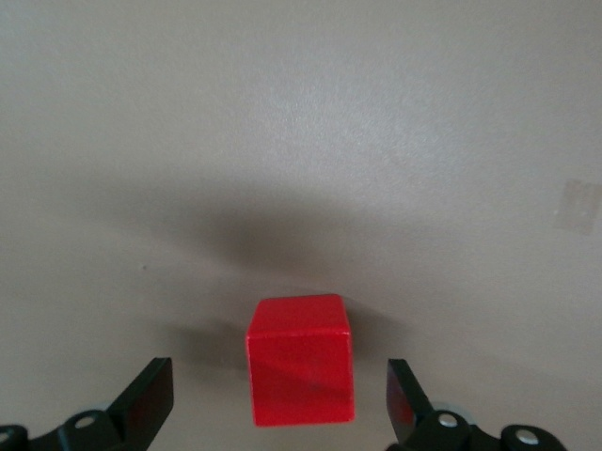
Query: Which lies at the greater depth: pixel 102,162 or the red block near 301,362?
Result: pixel 102,162
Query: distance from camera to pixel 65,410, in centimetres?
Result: 23.1 cm
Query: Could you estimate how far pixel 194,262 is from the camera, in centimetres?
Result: 21.5 cm
